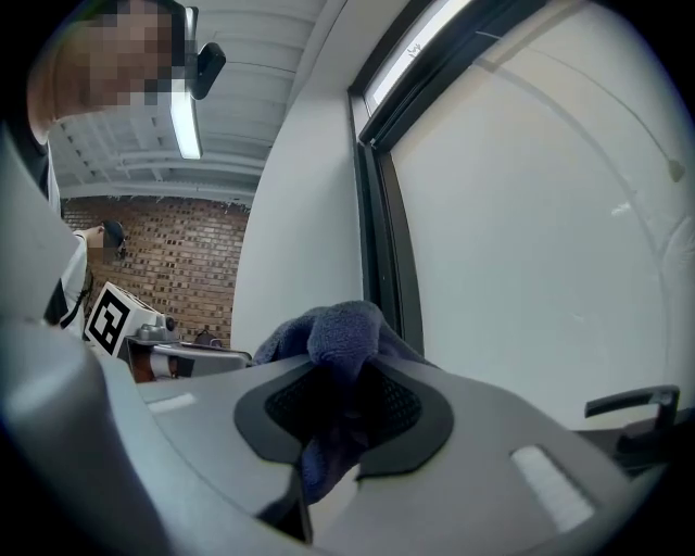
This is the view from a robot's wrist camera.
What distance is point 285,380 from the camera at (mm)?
68
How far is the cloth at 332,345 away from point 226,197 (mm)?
2174
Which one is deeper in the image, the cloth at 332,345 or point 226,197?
point 226,197
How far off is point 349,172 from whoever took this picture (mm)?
492
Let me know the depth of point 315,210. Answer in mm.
393
